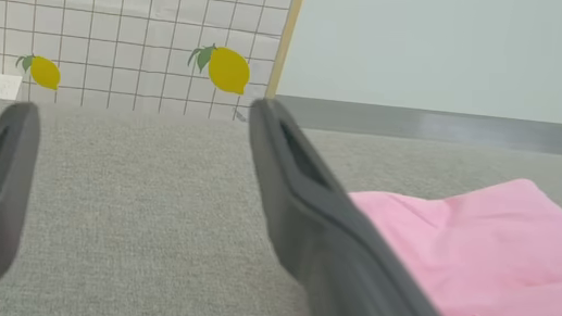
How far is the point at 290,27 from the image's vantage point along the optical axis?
3.133 feet

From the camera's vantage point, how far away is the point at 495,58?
1.307m

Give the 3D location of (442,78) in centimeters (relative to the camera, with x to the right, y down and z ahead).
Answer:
(34.7, -18.3, 129.9)

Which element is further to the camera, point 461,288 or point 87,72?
point 87,72

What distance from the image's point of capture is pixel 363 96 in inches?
49.90

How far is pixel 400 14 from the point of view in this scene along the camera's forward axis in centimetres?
116.9

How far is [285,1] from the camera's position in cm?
92.6

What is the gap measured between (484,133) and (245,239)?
1223 millimetres

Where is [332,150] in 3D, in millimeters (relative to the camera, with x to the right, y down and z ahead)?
(41, -8, 481)

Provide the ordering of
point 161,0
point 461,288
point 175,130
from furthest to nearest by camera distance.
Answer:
point 161,0 > point 175,130 > point 461,288

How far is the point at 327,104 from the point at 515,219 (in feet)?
3.135

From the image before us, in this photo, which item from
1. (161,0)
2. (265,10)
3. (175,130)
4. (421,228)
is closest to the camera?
(421,228)

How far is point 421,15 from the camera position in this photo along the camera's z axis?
118.7cm

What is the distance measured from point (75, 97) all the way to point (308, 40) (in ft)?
1.652

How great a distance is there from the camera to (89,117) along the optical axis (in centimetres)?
41.3

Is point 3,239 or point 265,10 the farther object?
point 265,10

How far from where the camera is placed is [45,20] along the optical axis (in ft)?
2.657

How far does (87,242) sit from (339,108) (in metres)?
1.042

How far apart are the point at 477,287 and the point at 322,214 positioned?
227 millimetres

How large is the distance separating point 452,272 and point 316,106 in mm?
989

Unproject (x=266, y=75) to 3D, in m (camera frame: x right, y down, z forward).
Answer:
(-0.024, -0.154, 0.996)

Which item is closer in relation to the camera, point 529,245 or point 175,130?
point 529,245

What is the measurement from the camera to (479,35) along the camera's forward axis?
126.0 cm
